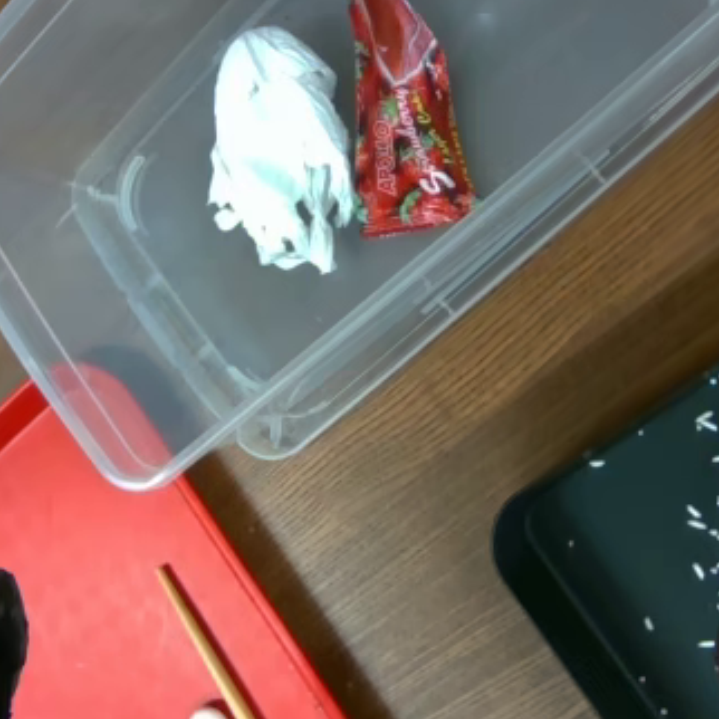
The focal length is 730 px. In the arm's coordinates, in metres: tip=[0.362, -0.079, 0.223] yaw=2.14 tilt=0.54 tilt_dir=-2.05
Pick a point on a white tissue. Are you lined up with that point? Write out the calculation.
White tissue: at (277, 155)
Where the gripper would land: (521, 438)
Gap right in the picture ≈ -0.104 m
Gap up in the picture ≈ 0.123 m
Picture right, in the arm's axes = (cos(yaw), sin(yaw)) = (cos(2.14), sin(2.14)) = (-0.539, 0.842)
Picture up, in the arm's axes = (-sin(yaw), cos(yaw)) = (-0.842, -0.539)
Move = gap right × picture right + gap up × picture up = -0.104 × (-0.539, 0.842) + 0.123 × (-0.842, -0.539) = (-0.048, -0.154) m
Goal = tip + move = (0.362, -0.079) + (-0.048, -0.154) = (0.314, -0.233) m
Distance to move = √((-0.048)² + (-0.154)²) = 0.161 m
Lined up (within 0.02 m)? 0.161 ≥ 0.02, so no
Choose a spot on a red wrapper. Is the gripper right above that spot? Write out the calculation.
Red wrapper: at (400, 108)
Where the gripper would land: (521, 438)
Gap right in the picture ≈ -0.049 m
Gap up in the picture ≈ 0.142 m
Picture right, in the arm's axes = (cos(yaw), sin(yaw)) = (cos(2.14), sin(2.14)) = (-0.539, 0.842)
Picture up, in the arm's axes = (-sin(yaw), cos(yaw)) = (-0.842, -0.539)
Move = gap right × picture right + gap up × picture up = -0.049 × (-0.539, 0.842) + 0.142 × (-0.842, -0.539) = (-0.093, -0.118) m
Goal = tip + move = (0.362, -0.079) + (-0.093, -0.118) = (0.269, -0.197) m
Distance to move = √((-0.093)² + (-0.118)²) = 0.150 m
Lined up (within 0.02 m)? 0.150 ≥ 0.02, so no
